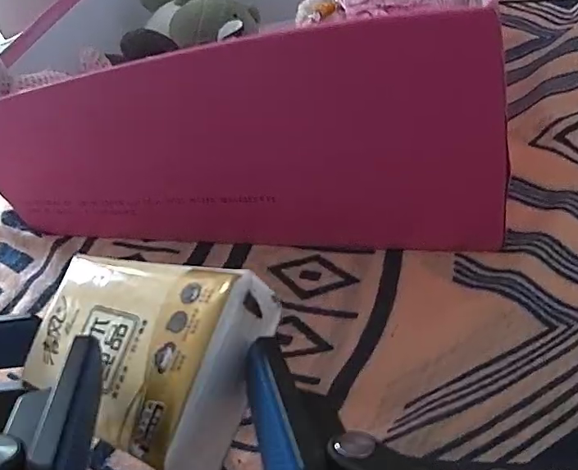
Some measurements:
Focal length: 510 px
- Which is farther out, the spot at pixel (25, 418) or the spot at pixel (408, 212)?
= spot at pixel (408, 212)
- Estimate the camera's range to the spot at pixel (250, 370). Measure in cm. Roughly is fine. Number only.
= 11
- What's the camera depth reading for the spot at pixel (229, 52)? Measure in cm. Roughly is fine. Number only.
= 16
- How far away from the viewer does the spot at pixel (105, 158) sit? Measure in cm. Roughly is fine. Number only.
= 22
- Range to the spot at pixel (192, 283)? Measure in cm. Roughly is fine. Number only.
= 12
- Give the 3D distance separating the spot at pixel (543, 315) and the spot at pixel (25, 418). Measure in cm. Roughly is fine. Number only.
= 17
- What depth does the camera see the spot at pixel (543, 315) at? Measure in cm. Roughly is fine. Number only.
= 17
